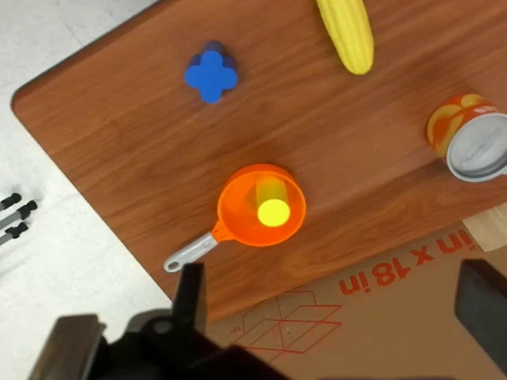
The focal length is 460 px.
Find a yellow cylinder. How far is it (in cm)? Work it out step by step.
Location: (271, 187)
Endpoints: (271, 176), (274, 227)
Size in pixels = √((274 − 271)² + (227 − 176)²) = 51 px
Actual size ≈ 5.3 cm
Distance = focal length × actual size ÷ size in pixels = 460 × 5.3 ÷ 51 = 47.8 cm
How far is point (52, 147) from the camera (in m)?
0.457
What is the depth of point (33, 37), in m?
1.103
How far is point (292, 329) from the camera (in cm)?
58.8
